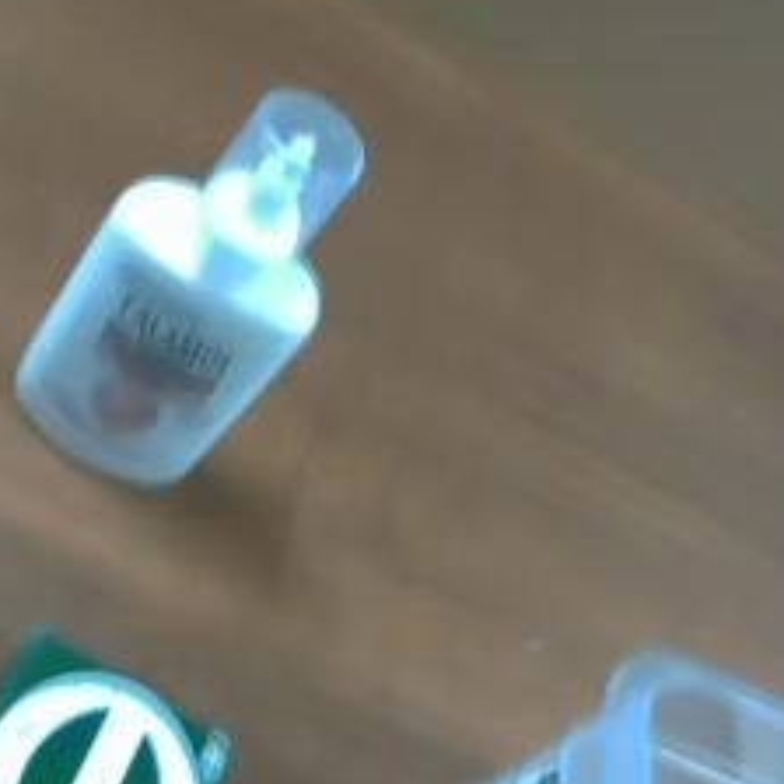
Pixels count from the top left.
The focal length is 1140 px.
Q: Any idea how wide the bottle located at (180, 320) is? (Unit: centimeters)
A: 6.1 centimeters
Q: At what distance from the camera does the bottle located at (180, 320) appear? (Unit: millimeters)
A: 299 millimeters
